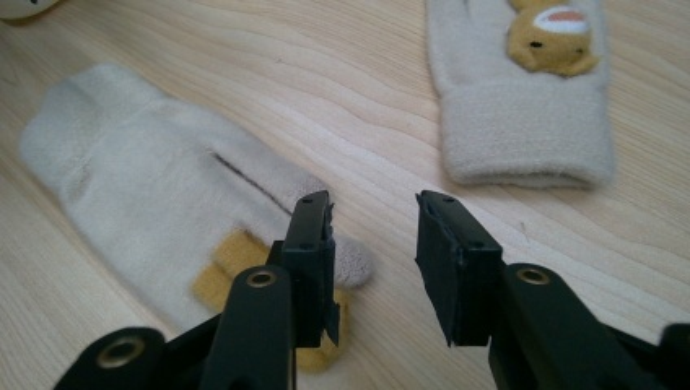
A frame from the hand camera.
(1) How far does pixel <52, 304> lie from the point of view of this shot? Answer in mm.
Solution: 165 millimeters.
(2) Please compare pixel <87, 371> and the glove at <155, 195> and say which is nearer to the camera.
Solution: Pixel <87, 371>.
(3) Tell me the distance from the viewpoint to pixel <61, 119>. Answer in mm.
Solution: 183 millimeters.
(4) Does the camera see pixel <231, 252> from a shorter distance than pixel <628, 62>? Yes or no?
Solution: Yes.
